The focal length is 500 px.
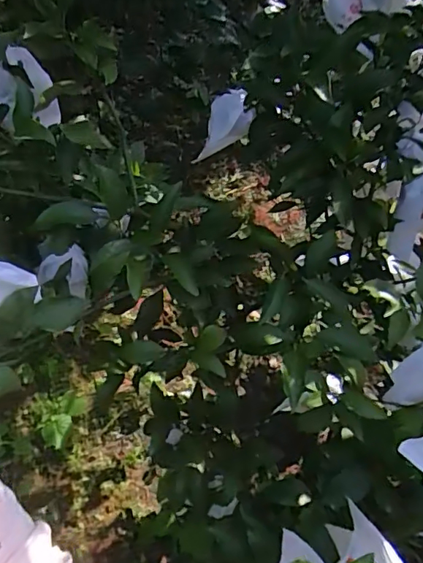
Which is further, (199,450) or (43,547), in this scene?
(199,450)

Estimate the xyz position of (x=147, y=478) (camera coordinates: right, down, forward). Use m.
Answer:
(-0.148, 0.455, 1.179)

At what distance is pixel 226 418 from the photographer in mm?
874

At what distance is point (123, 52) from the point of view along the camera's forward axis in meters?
0.888

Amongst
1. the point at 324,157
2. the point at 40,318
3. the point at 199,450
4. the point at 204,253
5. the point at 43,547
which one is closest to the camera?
the point at 43,547

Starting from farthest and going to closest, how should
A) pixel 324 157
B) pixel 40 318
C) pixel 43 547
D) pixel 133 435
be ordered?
pixel 133 435 → pixel 324 157 → pixel 40 318 → pixel 43 547

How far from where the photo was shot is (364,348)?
0.700 meters

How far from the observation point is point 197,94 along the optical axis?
938mm

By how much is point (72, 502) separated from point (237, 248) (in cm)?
76.9

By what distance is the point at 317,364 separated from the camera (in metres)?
0.684

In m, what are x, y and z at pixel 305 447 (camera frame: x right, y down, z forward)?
(0.155, 0.275, 0.862)

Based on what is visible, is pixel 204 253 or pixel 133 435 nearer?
pixel 204 253

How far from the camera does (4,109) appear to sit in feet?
2.218

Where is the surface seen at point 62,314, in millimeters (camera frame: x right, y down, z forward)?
(-168, 37, 560)

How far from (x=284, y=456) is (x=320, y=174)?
0.471m

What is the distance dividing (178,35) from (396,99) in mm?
379

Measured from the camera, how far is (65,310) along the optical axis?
0.561m

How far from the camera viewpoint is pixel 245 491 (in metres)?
0.880

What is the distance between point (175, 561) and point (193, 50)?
1.020m

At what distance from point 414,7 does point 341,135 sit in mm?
287

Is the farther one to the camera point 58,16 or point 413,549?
point 413,549

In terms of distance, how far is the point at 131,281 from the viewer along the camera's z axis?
1.922 feet

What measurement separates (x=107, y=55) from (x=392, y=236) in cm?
54.0
